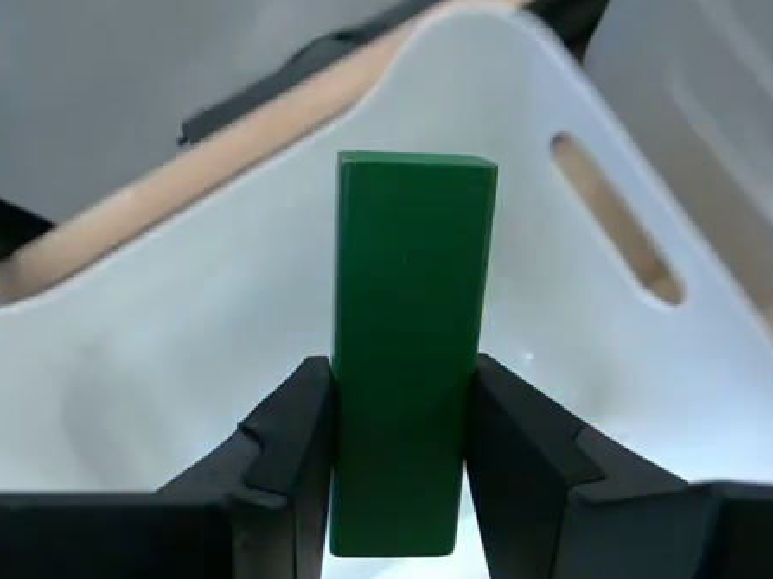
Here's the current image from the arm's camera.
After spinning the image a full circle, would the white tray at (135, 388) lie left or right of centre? left
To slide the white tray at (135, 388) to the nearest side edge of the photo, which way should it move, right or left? left
